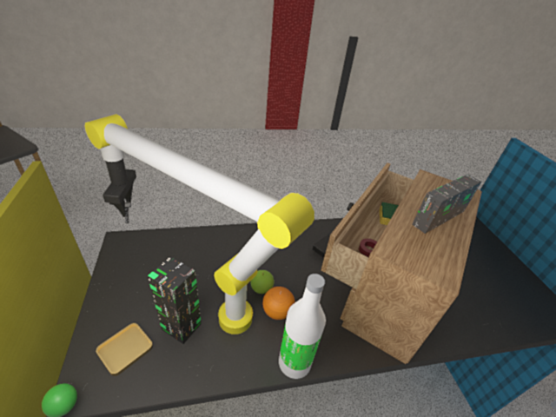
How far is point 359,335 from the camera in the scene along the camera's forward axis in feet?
2.650

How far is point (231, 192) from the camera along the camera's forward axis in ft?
1.775

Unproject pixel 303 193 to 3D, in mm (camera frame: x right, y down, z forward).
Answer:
(197, -117, 2431)

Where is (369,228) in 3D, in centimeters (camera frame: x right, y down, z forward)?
(26.6, 5.7, 92.0)

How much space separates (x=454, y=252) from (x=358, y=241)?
0.817 feet

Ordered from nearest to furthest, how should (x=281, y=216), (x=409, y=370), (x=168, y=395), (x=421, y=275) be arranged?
(x=281, y=216)
(x=421, y=275)
(x=168, y=395)
(x=409, y=370)

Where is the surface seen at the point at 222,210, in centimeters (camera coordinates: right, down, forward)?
(-38.0, 1.5, 218.5)

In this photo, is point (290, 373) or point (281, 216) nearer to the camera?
point (281, 216)

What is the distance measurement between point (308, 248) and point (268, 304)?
11.63 inches

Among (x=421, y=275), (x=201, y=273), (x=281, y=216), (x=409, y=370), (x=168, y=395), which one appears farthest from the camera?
(x=409, y=370)

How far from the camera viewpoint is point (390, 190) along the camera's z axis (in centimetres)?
101.4

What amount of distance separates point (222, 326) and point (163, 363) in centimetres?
15.0

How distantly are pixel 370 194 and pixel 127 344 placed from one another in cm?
71.8

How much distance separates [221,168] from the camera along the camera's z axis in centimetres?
260.1

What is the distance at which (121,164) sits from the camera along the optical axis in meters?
0.809

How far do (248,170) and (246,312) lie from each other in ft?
6.263

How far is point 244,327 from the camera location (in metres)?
0.777

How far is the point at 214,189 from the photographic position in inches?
22.02

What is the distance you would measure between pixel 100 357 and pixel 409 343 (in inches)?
27.29

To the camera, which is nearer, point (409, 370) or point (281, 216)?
point (281, 216)

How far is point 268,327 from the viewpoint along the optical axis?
31.67 inches

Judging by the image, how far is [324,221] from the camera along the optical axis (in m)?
1.147

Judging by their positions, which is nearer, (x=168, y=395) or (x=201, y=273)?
(x=168, y=395)
